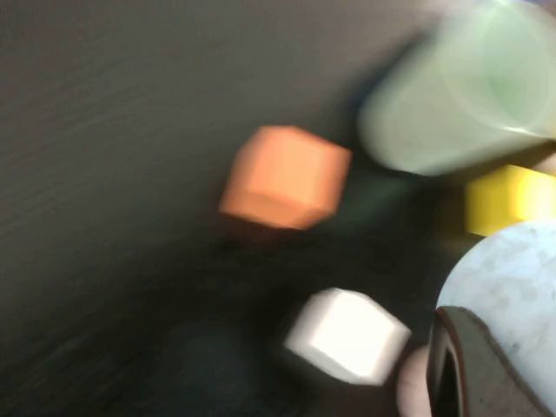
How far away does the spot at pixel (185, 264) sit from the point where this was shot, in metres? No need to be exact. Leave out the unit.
0.27
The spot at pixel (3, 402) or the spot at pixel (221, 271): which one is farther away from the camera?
spot at pixel (221, 271)
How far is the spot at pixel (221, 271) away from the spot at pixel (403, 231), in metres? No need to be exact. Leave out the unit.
0.12
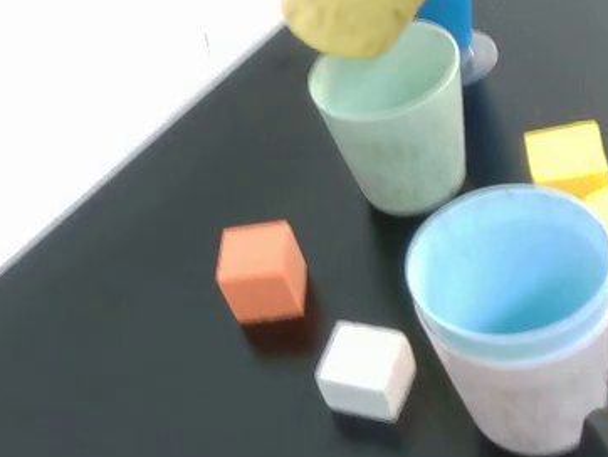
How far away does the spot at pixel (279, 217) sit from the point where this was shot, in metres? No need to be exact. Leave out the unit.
0.61
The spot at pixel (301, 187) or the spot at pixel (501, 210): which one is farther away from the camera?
spot at pixel (301, 187)
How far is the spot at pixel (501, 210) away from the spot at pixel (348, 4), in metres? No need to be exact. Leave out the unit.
0.13
